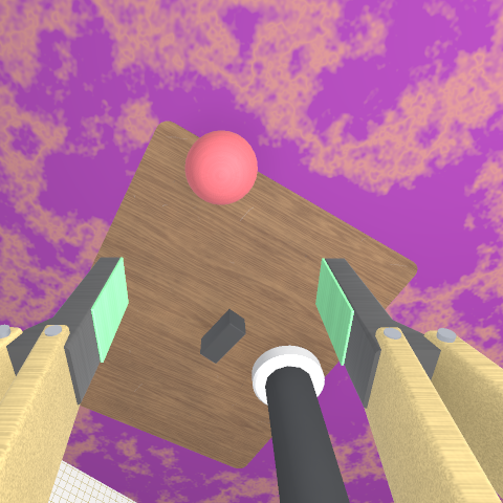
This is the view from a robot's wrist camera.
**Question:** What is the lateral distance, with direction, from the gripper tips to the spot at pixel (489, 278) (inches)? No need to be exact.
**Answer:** right 12

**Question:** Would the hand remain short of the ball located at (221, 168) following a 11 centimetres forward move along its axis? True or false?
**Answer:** True

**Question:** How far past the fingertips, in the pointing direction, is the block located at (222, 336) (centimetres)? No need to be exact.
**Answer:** 19

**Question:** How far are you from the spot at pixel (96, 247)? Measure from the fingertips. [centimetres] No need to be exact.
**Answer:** 28

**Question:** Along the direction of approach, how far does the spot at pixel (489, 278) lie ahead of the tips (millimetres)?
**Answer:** 226

